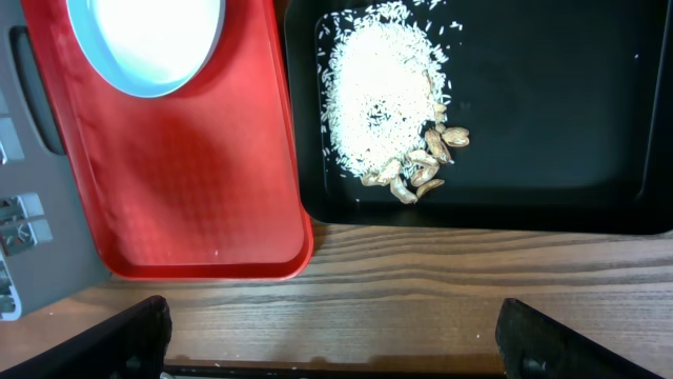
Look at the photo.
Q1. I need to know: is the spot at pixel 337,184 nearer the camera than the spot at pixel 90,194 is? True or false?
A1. True.

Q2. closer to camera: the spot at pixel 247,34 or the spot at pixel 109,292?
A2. Closer: the spot at pixel 247,34

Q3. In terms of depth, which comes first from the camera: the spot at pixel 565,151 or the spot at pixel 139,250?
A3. the spot at pixel 565,151

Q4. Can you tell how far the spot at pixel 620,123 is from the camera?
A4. Somewhere near 24.3 cm.

